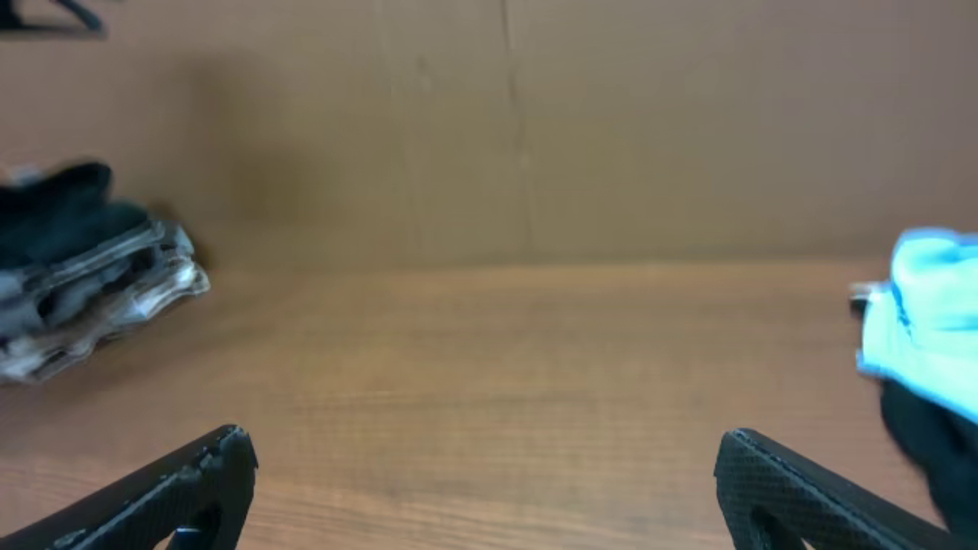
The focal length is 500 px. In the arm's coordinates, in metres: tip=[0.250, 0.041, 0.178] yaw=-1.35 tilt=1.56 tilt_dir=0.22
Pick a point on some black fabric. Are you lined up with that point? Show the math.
Black fabric: pixel (935, 436)
Where the gripper would land, going straight down: below the picture
Error right in the picture ~ 0.259 m
Error up in the picture ~ 0.164 m
Picture right, in the arm's axes = (cos(yaw), sin(yaw)) = (cos(-1.35), sin(-1.35)) = (0.219, -0.976)
Picture up, in the arm's axes = (-sin(yaw), cos(yaw)) = (0.976, 0.219)
Move = error right * picture right + error up * picture up = 0.259 * (0.219, -0.976) + 0.164 * (0.976, 0.219) = (0.217, -0.217) m
Goal = tip + move = (0.250, 0.041) + (0.217, -0.217) = (0.467, -0.176) m
Length of the move = sqrt(0.217**2 + (-0.217)**2) = 0.307 m
Lined up (within 0.02 m)? 0.307 >= 0.02, so no
